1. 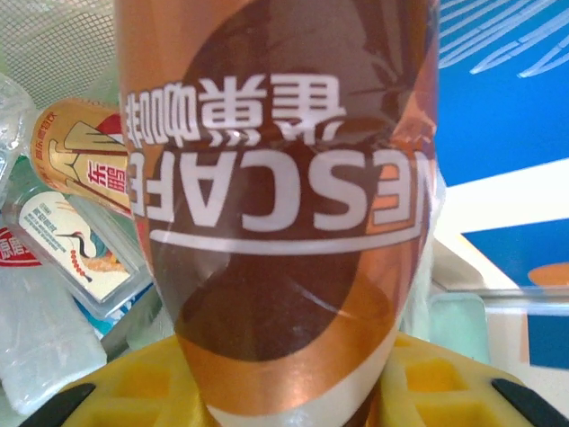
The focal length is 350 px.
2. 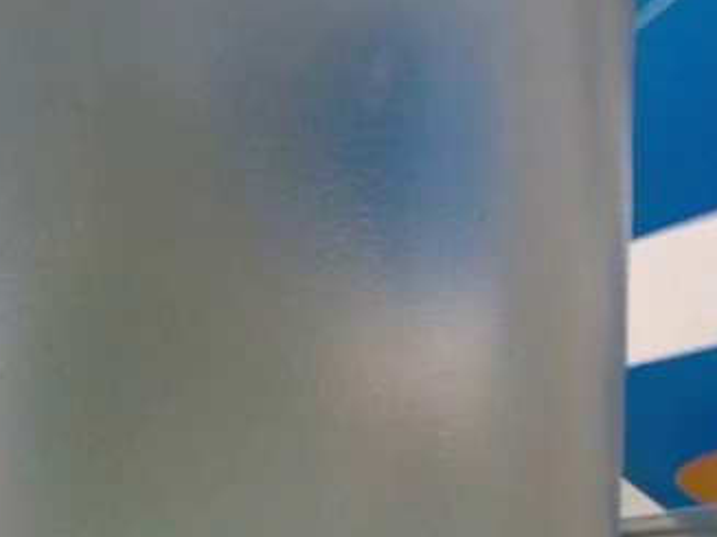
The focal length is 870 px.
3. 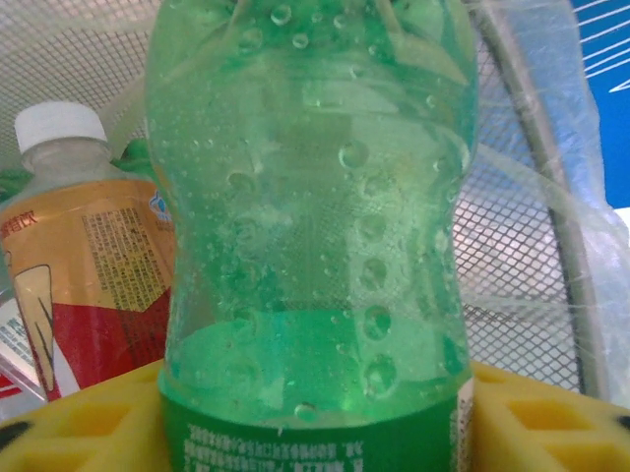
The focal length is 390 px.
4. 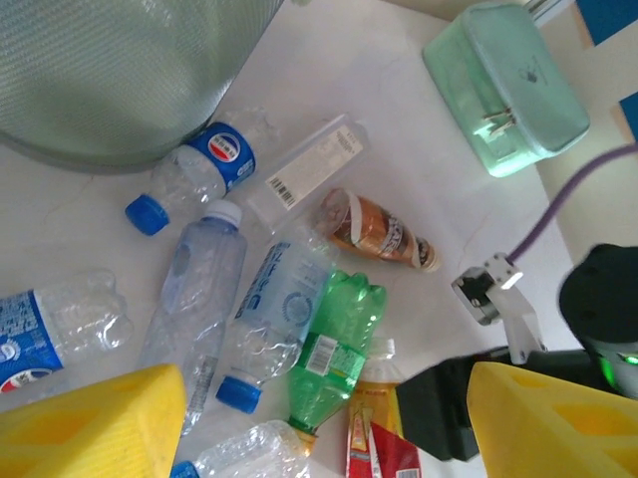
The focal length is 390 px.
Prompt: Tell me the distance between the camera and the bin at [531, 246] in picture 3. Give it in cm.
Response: ~13.5 centimetres

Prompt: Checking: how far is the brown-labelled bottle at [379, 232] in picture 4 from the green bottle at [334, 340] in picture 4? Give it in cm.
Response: ~11.9 centimetres

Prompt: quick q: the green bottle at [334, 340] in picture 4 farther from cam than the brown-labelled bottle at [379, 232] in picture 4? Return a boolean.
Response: false

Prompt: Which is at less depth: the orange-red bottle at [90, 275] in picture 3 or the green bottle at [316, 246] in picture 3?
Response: the green bottle

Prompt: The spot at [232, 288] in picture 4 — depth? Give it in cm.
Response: ~31.5 centimetres

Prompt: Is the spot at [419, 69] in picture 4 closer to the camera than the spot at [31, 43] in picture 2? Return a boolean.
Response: false

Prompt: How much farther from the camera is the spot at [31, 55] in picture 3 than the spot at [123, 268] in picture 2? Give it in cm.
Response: 6.9 centimetres

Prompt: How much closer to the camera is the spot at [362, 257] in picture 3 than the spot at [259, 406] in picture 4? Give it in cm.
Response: 27.2 centimetres

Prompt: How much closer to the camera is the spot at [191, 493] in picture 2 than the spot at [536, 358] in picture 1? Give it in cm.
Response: 59.9 centimetres

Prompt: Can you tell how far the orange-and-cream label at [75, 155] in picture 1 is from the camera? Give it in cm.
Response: ~18.2 centimetres

